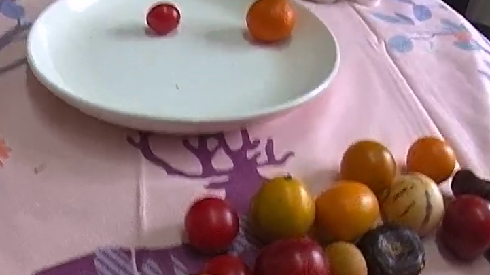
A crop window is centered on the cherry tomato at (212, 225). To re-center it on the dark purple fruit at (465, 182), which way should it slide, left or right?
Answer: right
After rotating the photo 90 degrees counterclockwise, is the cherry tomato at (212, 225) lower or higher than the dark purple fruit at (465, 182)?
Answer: lower
